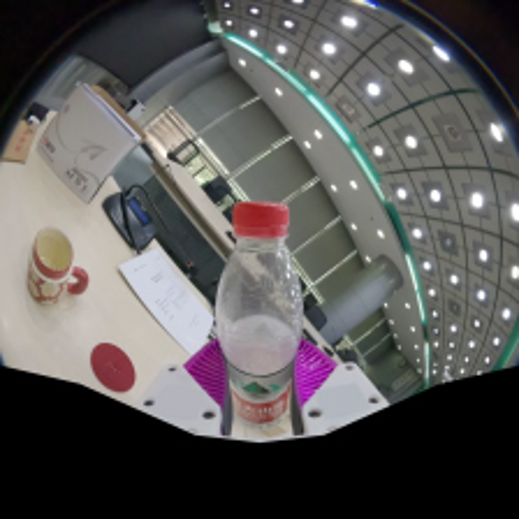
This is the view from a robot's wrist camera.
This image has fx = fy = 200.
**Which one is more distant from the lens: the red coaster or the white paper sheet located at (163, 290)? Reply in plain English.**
Looks like the white paper sheet.

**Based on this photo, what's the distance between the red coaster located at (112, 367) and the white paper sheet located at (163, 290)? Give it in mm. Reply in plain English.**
Roughly 287 mm.

